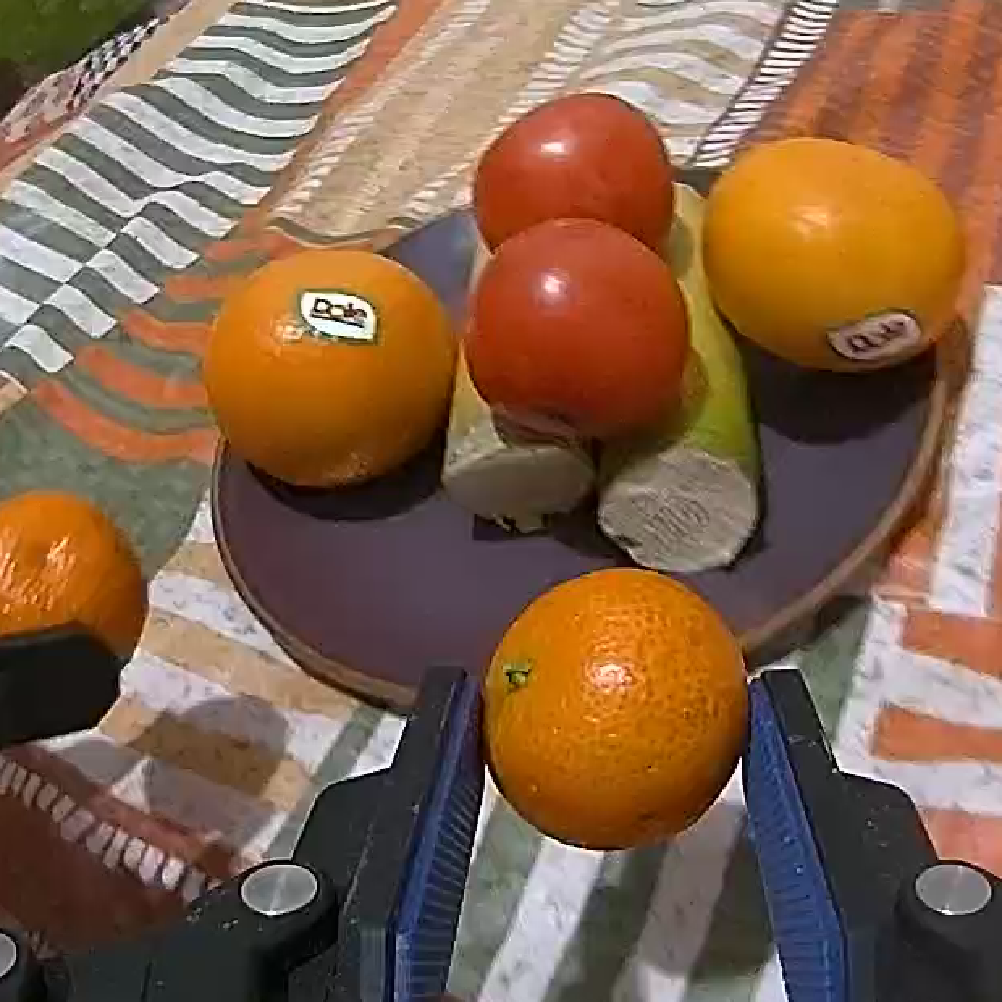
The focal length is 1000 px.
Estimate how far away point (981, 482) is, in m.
0.218
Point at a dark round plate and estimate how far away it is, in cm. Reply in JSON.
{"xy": [375, 582], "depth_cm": 23.7}
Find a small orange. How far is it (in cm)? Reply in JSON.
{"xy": [618, 684], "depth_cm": 10.7}
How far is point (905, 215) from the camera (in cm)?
20.8
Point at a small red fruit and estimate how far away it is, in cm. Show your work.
Location: (582, 159)
Edge pixels: (477, 171), (669, 169)
Apparent span = sqrt((669 - 477)^2 + (171 - 169)^2) = 192 px
Real span: about 4.5 cm
Depth = focal length * real span / apparent span = 1000 * 4.5 / 192 = 23.4 cm
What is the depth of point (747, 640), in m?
0.194
